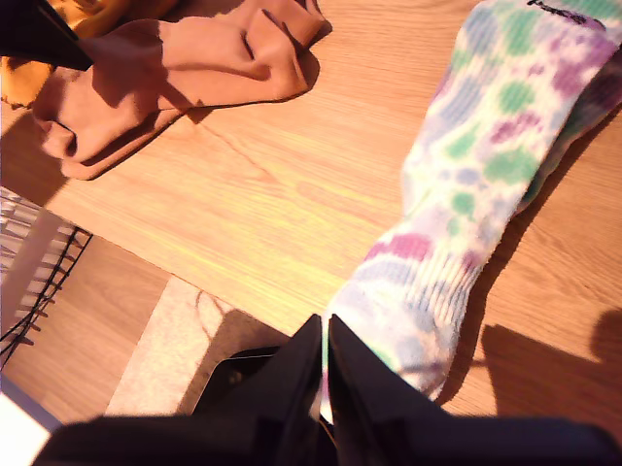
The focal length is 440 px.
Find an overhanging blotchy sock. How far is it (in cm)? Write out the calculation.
Pixel: (508, 92)
Opposite edges: (409, 153), (515, 208)
Size in the image = √((515 - 409)² + (208 - 153)²) = 119 px
True size ≈ 6.9 cm
Depth = focal length × true size / size in the image = 440 × 6.9 / 119 = 25.5 cm
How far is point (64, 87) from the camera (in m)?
0.363
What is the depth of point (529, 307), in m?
0.259
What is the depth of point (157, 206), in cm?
35.8
